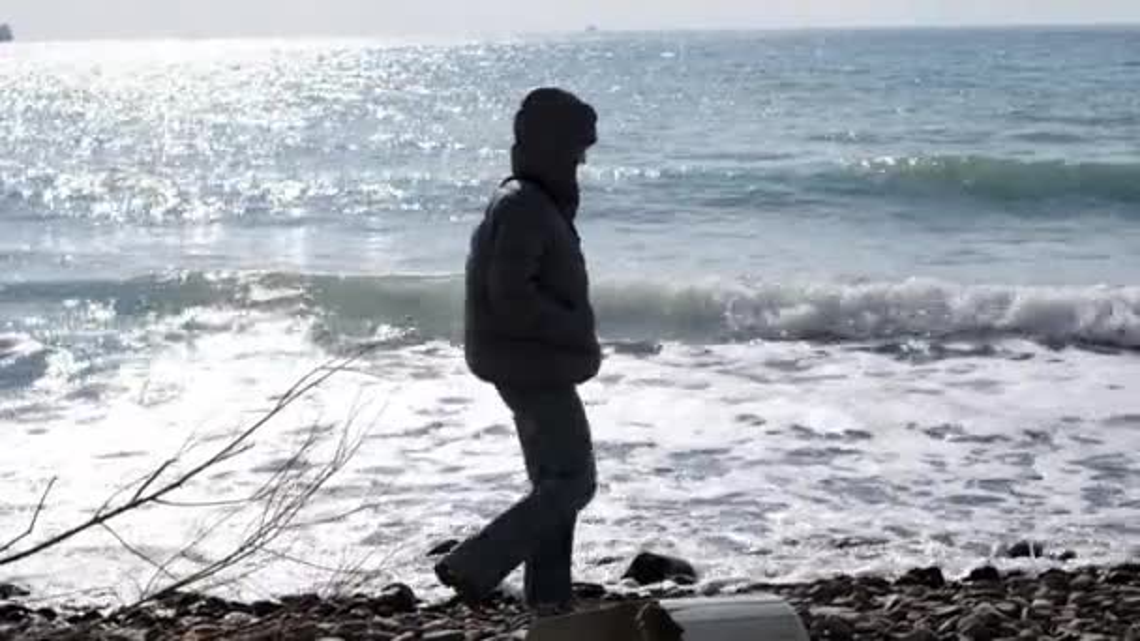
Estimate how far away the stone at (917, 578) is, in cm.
660.5
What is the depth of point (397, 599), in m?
6.344
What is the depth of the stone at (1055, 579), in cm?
650.6
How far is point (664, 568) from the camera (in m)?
6.797
